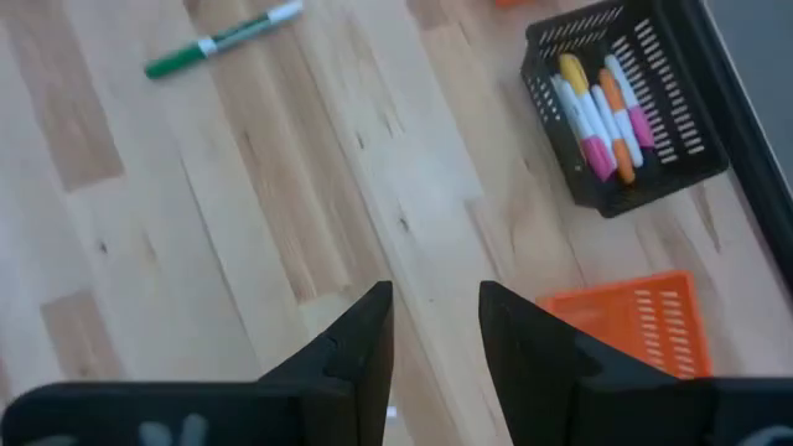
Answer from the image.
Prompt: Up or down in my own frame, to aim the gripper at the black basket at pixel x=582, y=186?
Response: down

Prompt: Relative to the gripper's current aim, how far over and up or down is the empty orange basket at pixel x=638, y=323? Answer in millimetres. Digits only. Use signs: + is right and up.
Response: +190, -138

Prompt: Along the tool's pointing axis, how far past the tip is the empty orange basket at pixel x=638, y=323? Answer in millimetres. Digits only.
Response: 187

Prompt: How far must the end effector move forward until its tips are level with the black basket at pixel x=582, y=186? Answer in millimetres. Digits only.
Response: 205

